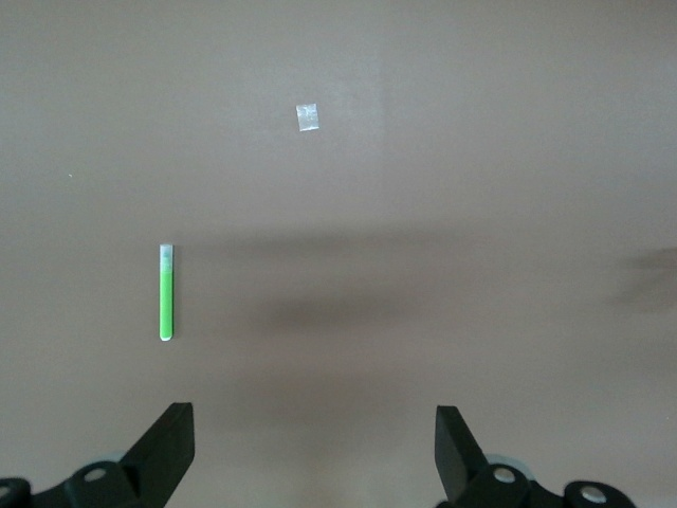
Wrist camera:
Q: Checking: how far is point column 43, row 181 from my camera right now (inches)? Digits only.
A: 20.0
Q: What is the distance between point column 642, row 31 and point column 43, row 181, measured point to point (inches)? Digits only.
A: 29.6
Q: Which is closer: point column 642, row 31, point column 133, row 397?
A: point column 642, row 31
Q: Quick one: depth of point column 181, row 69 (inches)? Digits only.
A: 19.0
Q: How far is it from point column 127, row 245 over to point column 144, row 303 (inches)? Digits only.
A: 3.2
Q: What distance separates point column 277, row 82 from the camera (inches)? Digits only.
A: 19.2
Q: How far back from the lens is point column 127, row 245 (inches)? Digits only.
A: 20.8
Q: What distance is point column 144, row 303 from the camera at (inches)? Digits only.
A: 21.6
